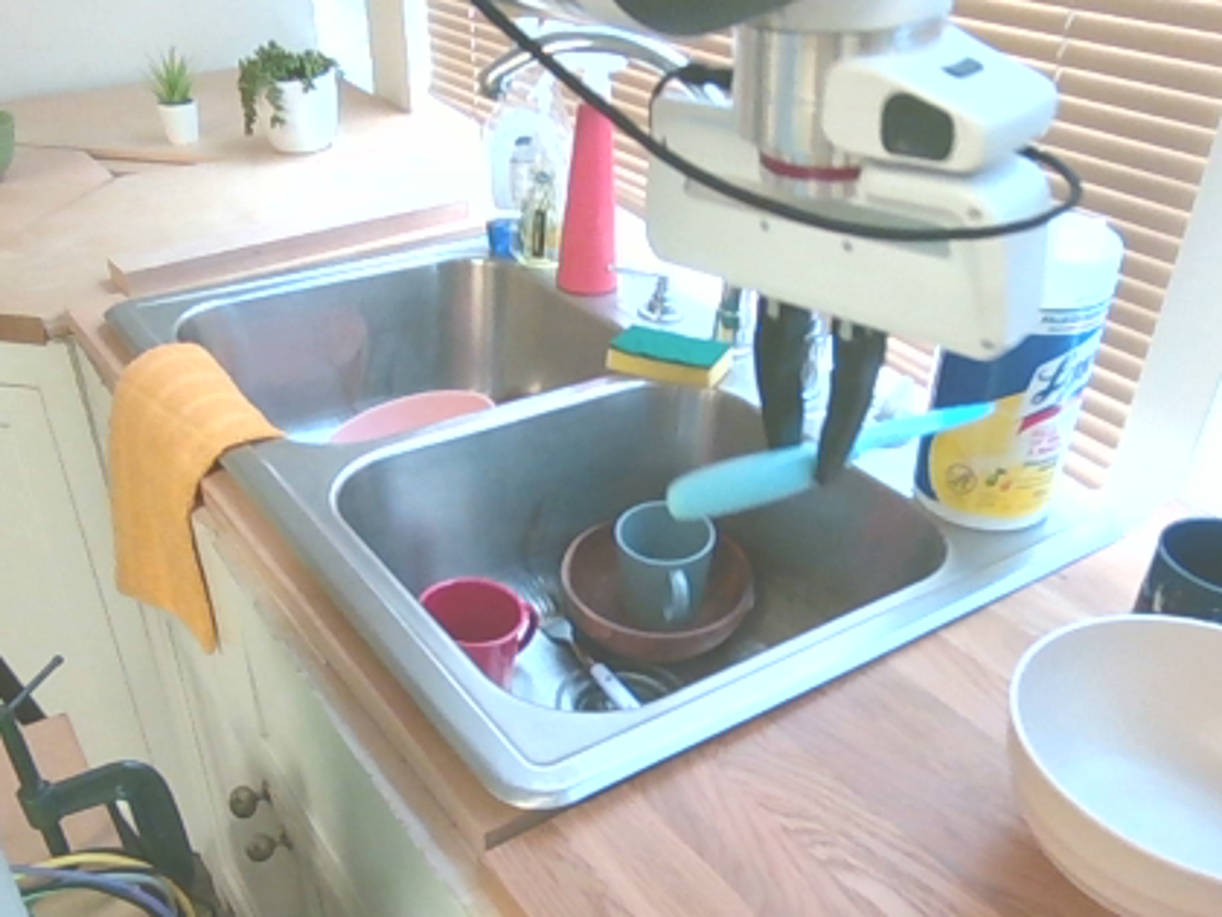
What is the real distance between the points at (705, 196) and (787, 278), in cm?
5.7
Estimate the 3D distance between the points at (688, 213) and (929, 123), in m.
0.147
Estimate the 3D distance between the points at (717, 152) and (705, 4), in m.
0.142
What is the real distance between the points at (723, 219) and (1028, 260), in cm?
14.7
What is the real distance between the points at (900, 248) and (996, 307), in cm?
4.9
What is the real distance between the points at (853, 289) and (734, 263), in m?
0.067
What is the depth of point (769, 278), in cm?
54.0
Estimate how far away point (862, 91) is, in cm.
44.2
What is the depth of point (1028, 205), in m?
0.447
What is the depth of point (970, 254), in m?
0.461
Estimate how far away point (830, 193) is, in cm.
49.8
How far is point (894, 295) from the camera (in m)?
0.495
